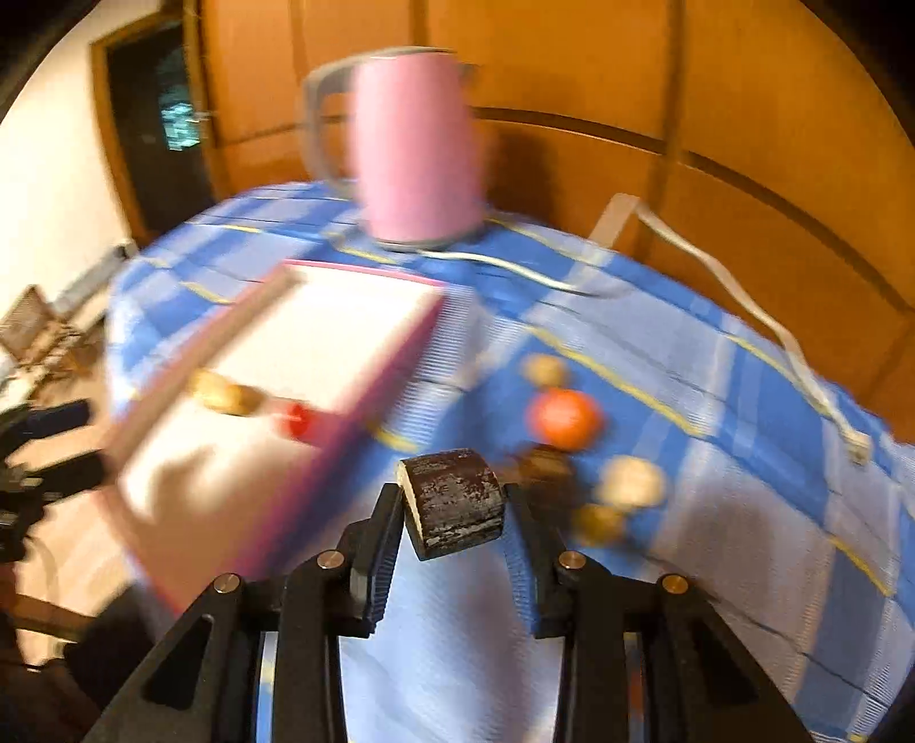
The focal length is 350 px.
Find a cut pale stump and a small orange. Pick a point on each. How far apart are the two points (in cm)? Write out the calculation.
Cut pale stump: at (456, 506), depth ≈ 11.5 cm
Small orange: at (564, 419), depth ≈ 19.4 cm
Offset across the image ≈ 6.8 cm
Depth offset = 19.4 − 11.5 = 7.9 cm
Distance = √(offset across the image² + depth offset²) = √(6.8² + 7.9²) = 10.4 cm
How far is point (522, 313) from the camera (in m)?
0.30
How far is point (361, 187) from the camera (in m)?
0.34
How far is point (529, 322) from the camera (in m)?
0.29
